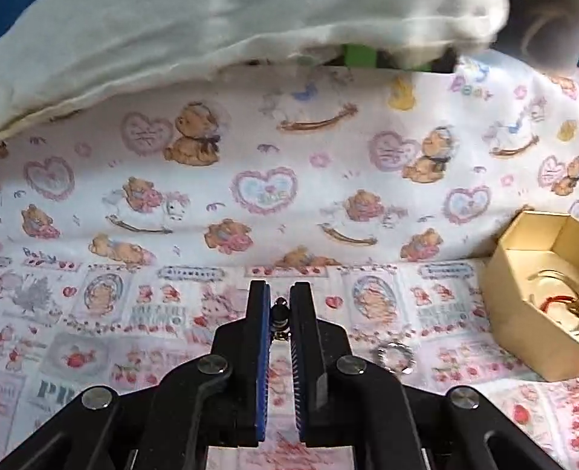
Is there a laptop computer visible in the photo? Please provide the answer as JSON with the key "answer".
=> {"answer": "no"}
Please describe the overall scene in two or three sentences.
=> A dark gripper extends from the bottom of the view over a surface covered with a pale, patterned cloth. The cloth is printed with cartoon bears, hearts and floral motifs, and a tan container stands at the right edge. A bunched, pale piece of fabric hangs across the top.
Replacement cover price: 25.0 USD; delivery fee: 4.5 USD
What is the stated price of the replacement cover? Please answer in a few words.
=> 25.0 USD
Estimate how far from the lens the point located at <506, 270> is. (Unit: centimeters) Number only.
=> 20.0
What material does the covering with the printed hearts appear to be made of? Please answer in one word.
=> Fabric
